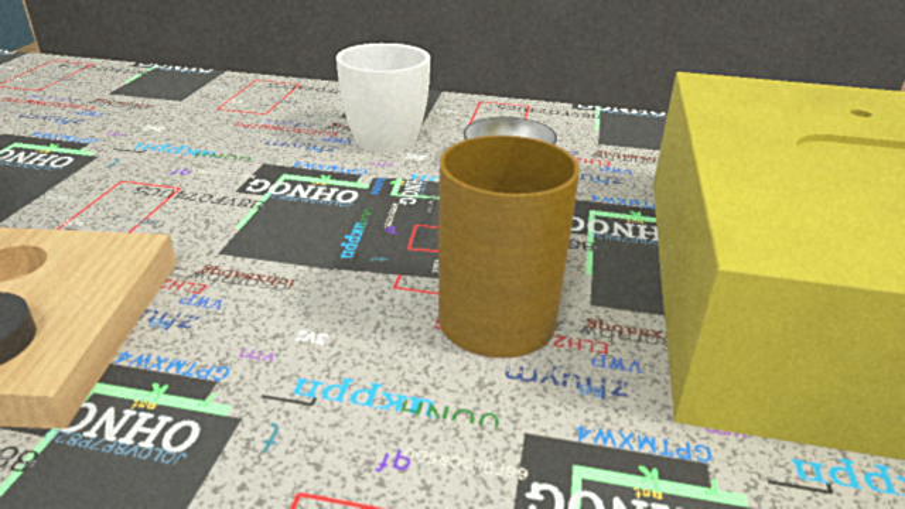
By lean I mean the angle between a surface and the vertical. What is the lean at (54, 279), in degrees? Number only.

90

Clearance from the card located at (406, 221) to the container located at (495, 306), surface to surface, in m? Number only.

0.008

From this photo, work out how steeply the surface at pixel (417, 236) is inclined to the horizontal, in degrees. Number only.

0

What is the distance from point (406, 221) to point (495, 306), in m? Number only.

0.103

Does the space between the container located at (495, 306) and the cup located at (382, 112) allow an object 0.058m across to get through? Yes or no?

Yes

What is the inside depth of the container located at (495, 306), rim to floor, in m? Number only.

0.060

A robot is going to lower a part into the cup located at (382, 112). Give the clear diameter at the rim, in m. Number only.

0.046

